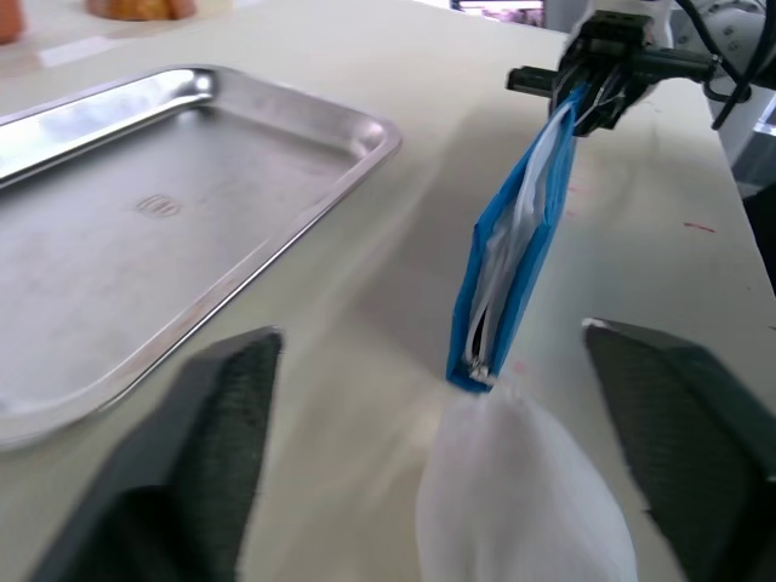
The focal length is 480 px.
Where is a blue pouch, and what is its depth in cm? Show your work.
Location: (515, 227)
Edges: (478, 221), (547, 247)
Apparent size = √((547 − 478)² + (247 − 221)²) = 74 px
Physical size ≈ 2.9 cm
Distance = focal length × physical size ÷ apparent size = 480 × 2.9 ÷ 74 = 18.8 cm
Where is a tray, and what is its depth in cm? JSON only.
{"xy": [198, 170], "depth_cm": 31.2}
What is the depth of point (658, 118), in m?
0.470
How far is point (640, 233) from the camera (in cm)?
31.2
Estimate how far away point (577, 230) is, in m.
0.306
